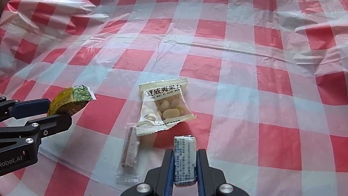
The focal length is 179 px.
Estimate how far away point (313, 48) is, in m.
0.255
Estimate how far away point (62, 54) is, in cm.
31.0
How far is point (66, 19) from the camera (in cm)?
34.4
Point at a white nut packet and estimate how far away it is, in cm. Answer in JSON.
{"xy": [161, 108], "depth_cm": 19.7}
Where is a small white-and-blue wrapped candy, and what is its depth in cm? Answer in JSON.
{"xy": [184, 162], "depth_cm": 11.1}
